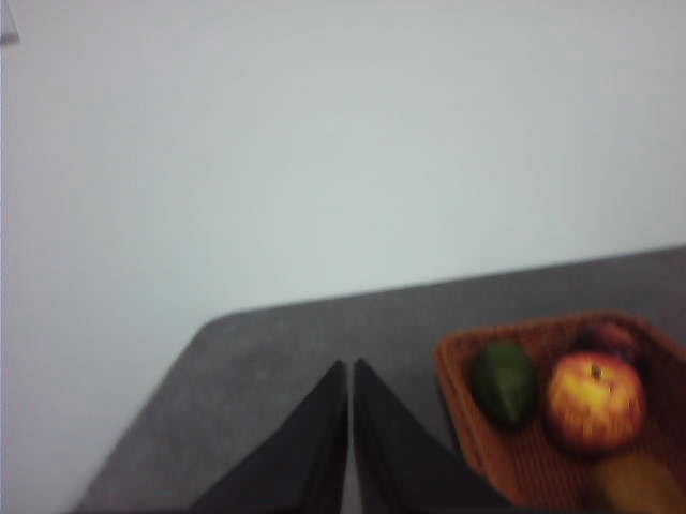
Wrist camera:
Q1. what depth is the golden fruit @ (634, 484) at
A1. Estimated at 28.2cm.

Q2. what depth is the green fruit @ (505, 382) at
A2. Estimated at 40.0cm.

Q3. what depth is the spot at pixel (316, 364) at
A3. Estimated at 59.0cm.

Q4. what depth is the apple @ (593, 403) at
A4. Estimated at 34.2cm.

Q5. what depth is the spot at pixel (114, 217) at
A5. Estimated at 72.0cm.

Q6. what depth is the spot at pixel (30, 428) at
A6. Estimated at 84.4cm.

